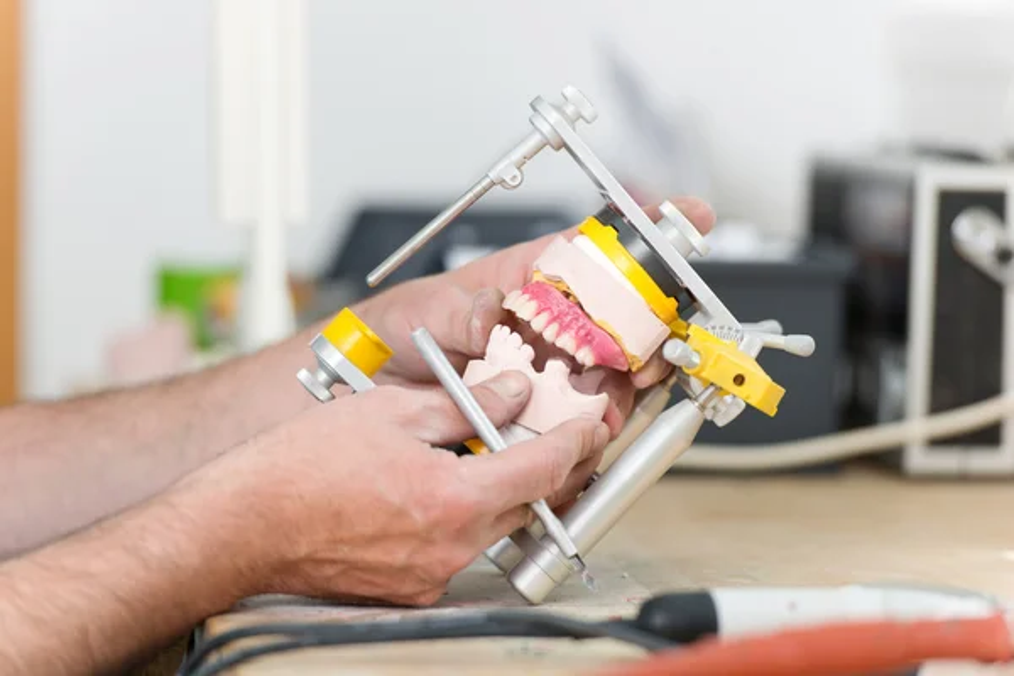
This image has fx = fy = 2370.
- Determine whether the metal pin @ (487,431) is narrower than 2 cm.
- yes
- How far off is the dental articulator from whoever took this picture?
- The camera is 94.8 cm from the dental articulator.
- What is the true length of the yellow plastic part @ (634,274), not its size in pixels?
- Roughly 6.1 cm at its longest.
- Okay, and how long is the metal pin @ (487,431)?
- I make the metal pin @ (487,431) about 11.4 cm.
